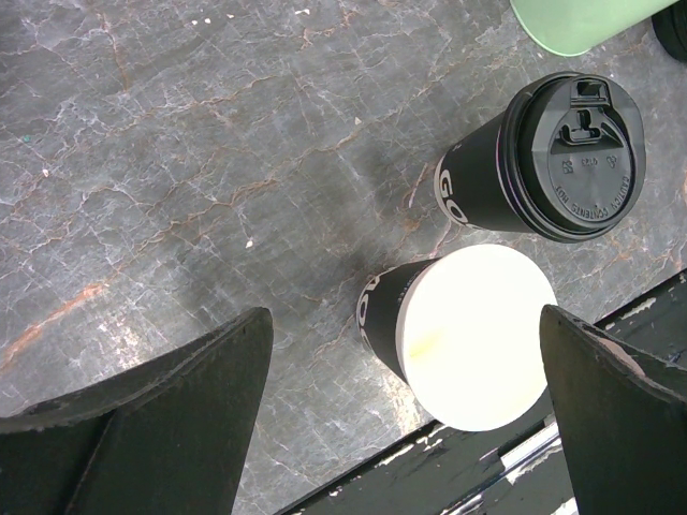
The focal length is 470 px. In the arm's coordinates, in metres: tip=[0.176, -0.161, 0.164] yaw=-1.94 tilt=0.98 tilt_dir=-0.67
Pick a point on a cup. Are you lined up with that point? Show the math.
Cup: at (448, 315)
Where the gripper would land, going straight down: (305, 297)
Offset right in the picture ≈ 0.042 m
Offset up in the picture ≈ -0.005 m
Picture right, in the arm's axes = (cos(yaw), sin(yaw)) = (cos(-1.94), sin(-1.94)) = (-0.361, -0.933)
Picture up, in the arm's axes = (-sin(yaw), cos(yaw)) = (0.933, -0.361)
Move = offset right × picture right + offset up × picture up = 0.042 × (-0.361, -0.933) + (-0.005) × (0.933, -0.361) = (-0.020, -0.037) m
Target = tip + move = (0.176, -0.161) + (-0.020, -0.037) = (0.156, -0.198) m
Length of the move = √((-0.020)² + (-0.037)²) = 0.042 m
Lined up (within 0.02 m)? 0.042 ≥ 0.02, so no
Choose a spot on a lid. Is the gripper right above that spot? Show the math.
Lid: at (581, 156)
Where the gripper would land, going straight down: (305, 297)
Offset right in the picture ≈ 0.114 m
Offset up in the picture ≈ 0.073 m
Picture right, in the arm's axes = (cos(yaw), sin(yaw)) = (cos(-1.94), sin(-1.94)) = (-0.361, -0.933)
Picture up, in the arm's axes = (-sin(yaw), cos(yaw)) = (0.933, -0.361)
Move = offset right × picture right + offset up × picture up = 0.114 × (-0.361, -0.933) + 0.073 × (0.933, -0.361) = (0.027, -0.133) m
Target = tip + move = (0.176, -0.161) + (0.027, -0.133) = (0.203, -0.294) m
Length of the move = √(0.027² + (-0.133)²) = 0.136 m
Lined up (within 0.02 m)? 0.136 ≥ 0.02, so no
